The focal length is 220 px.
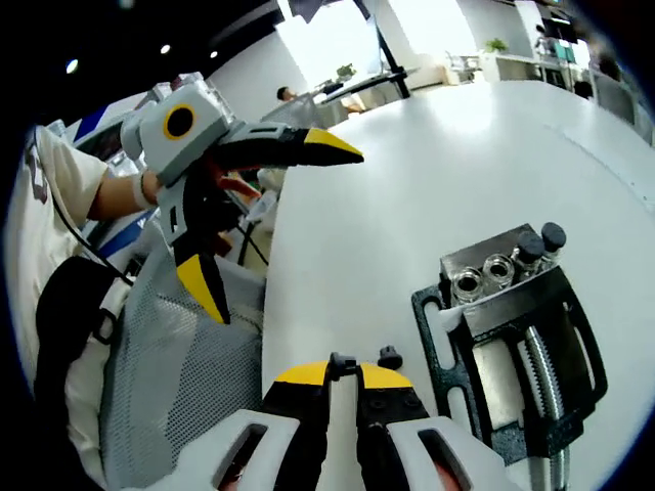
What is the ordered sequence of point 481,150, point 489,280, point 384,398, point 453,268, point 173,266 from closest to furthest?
point 384,398 < point 489,280 < point 453,268 < point 173,266 < point 481,150

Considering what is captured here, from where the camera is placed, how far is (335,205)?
318 millimetres

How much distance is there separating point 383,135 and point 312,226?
0.923 ft

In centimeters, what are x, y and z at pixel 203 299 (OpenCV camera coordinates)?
(-8.2, 2.4, 11.3)

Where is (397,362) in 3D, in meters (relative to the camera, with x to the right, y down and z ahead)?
(0.043, 0.075, 0.141)

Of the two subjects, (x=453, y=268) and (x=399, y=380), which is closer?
(x=399, y=380)

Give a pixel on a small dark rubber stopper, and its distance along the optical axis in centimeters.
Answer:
(340,360), 11.9 centimeters

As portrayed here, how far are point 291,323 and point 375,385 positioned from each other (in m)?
0.155

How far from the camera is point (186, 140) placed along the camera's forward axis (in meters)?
0.122

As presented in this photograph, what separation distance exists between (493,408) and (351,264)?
7.48 inches

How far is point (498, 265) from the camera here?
10.8cm

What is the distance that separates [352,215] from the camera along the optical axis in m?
0.284

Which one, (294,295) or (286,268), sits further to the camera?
(286,268)

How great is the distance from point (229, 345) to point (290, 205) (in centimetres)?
26.3

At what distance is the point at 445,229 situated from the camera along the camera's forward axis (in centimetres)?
20.2

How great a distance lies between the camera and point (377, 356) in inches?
6.34

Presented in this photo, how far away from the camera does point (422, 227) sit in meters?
0.218

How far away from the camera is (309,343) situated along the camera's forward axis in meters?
0.197
